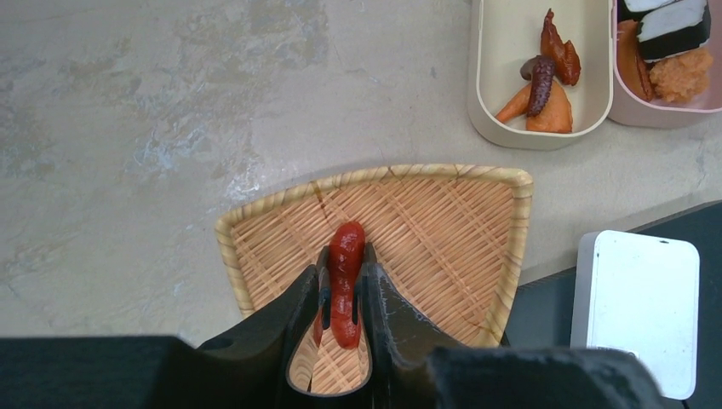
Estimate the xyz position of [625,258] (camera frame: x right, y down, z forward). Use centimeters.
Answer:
(17.7, 3.5, 24.8)

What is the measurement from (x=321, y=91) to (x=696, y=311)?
0.324 metres

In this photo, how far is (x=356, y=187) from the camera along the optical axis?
0.922 ft

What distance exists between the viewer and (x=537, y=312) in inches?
10.72

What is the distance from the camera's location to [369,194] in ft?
0.931

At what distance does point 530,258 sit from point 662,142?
153mm

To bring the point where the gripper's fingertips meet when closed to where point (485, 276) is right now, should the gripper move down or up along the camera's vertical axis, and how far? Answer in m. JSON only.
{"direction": "down", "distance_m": 0.026}

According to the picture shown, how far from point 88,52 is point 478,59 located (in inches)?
14.02

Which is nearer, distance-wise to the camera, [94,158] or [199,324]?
[199,324]

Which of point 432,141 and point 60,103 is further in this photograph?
point 60,103

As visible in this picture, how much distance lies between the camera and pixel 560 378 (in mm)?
32

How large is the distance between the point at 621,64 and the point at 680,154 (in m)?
0.092

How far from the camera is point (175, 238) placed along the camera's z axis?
1.023ft

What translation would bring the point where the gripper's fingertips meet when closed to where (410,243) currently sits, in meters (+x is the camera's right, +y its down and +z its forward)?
(0.043, 0.004, 0.141)

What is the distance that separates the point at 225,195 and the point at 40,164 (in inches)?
6.93

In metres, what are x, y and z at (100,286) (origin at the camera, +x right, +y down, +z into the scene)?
(-0.226, 0.067, 0.308)

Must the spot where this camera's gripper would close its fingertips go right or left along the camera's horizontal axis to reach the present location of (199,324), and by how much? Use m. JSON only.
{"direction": "left", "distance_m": 0.130}

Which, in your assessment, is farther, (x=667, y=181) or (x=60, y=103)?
(x=60, y=103)

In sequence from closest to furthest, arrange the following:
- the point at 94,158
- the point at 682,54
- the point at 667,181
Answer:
1. the point at 682,54
2. the point at 667,181
3. the point at 94,158

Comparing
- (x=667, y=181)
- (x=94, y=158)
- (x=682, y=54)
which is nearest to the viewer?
(x=682, y=54)

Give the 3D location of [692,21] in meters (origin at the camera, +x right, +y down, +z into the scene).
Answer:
(0.237, -0.135, 0.263)

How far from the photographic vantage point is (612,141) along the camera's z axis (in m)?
0.309

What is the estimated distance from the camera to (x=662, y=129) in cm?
30.9

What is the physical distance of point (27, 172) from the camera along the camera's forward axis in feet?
1.073

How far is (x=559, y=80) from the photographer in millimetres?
310

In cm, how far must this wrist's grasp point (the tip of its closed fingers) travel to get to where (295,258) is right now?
14.8

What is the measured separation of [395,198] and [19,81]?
37.1 centimetres
